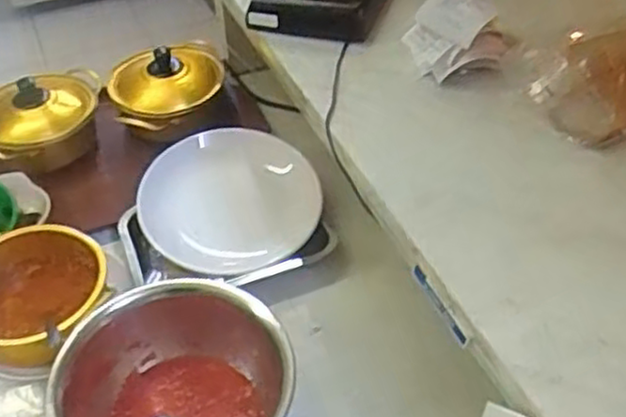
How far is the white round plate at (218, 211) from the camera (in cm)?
92.1
